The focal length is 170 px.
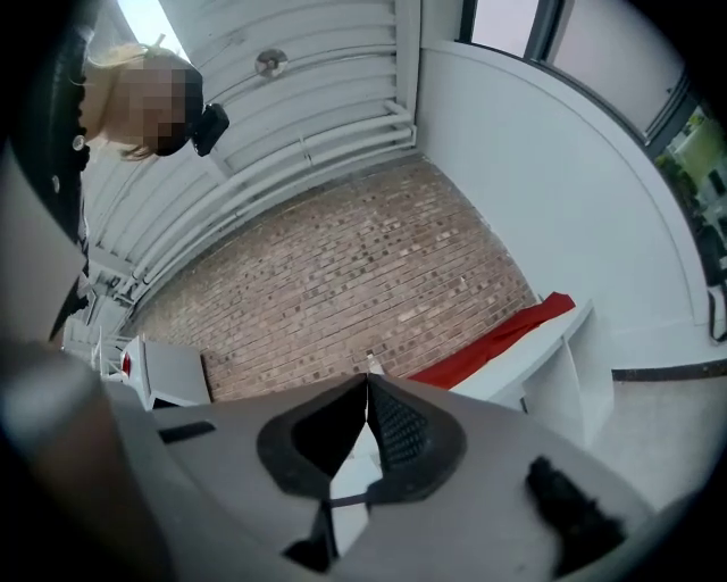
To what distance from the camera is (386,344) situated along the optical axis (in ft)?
3.480

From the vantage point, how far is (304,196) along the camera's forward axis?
1523mm

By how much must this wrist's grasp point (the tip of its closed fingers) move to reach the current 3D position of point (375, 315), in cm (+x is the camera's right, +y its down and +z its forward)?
(6.8, 11.1, 101.6)

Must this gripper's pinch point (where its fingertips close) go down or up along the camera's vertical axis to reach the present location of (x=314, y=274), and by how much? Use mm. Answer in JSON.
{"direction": "up", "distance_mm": 174}

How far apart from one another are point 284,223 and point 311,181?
525 mm

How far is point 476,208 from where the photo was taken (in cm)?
130.6

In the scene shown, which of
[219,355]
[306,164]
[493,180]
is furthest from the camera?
[306,164]

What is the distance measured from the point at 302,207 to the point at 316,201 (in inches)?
5.52

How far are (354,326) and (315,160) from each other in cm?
148.0

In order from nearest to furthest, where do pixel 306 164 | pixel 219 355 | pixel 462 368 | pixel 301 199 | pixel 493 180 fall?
pixel 462 368 < pixel 493 180 < pixel 219 355 < pixel 306 164 < pixel 301 199

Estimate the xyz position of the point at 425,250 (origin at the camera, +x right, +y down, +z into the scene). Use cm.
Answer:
(44.4, -30.0, 122.8)

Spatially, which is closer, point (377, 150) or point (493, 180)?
point (493, 180)

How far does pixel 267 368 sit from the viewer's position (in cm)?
106.9

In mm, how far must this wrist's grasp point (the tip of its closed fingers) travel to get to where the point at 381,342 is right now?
1006

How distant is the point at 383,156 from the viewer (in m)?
1.587

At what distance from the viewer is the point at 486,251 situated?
1.182 m

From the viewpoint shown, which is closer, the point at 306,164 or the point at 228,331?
the point at 228,331

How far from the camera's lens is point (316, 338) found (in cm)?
111.0

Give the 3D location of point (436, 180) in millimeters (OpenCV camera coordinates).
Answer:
(695, -1089, 1444)

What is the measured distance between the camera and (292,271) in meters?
1.277

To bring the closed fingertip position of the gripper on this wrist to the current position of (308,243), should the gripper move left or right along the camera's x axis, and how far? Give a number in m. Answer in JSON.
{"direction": "left", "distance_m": 0.467}

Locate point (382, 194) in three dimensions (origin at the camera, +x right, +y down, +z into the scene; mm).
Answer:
(146, -869, 1431)

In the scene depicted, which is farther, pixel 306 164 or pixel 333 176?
pixel 333 176

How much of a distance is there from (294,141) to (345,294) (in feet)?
4.635

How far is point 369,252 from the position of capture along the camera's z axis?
1262 millimetres

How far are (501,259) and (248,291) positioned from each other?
2.084 metres

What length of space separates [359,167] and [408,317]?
1.598m
